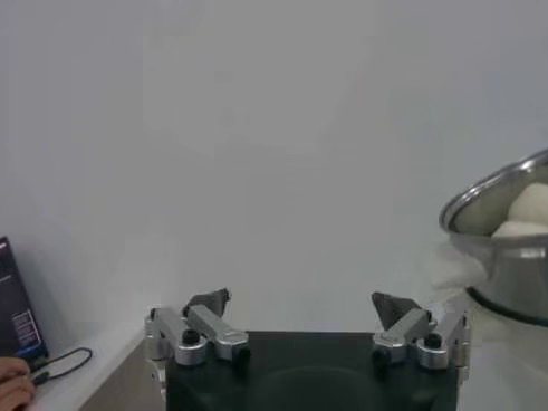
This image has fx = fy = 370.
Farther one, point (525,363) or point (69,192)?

point (69,192)

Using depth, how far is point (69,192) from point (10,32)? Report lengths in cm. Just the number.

32.8

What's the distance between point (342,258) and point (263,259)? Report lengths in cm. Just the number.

14.7

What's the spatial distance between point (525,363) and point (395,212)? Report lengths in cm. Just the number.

38.2

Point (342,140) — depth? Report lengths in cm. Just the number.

66.4

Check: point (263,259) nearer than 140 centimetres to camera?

Yes

